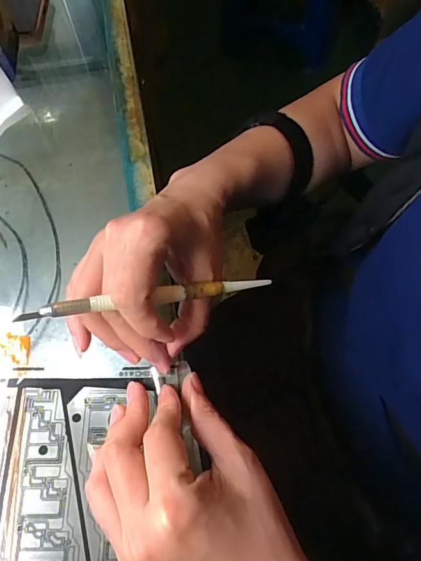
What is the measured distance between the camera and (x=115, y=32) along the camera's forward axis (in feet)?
1.29

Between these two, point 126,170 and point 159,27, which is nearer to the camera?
point 126,170

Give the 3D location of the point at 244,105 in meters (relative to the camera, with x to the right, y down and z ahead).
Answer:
(0.128, -0.668, 1.577)

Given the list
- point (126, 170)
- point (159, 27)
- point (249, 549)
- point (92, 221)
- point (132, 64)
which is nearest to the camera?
point (249, 549)

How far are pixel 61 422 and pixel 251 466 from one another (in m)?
0.12

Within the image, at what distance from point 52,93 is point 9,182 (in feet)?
0.50

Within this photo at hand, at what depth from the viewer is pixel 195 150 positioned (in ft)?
5.61

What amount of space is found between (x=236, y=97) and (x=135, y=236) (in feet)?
4.89

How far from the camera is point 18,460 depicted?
0.25m

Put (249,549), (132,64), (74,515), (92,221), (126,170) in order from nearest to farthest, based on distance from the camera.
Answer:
(249,549) < (74,515) < (126,170) < (132,64) < (92,221)

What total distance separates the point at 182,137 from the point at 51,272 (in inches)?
52.25

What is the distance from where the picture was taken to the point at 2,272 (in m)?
0.49

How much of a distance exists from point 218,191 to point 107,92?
15.52 inches

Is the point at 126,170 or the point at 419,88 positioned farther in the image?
the point at 126,170

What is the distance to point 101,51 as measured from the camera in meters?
0.60

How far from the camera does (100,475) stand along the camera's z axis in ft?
0.71

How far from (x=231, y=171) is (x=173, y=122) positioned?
142.2 cm

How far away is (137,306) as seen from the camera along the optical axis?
0.21 metres

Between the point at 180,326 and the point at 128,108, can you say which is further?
the point at 128,108

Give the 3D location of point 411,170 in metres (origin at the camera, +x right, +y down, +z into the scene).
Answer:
(0.138, -0.076, 0.286)

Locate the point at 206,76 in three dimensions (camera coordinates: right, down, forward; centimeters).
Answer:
(-1.5, -71.6, 145.7)

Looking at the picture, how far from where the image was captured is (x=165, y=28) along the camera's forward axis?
1268 millimetres

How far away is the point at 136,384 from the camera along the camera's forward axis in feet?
0.84
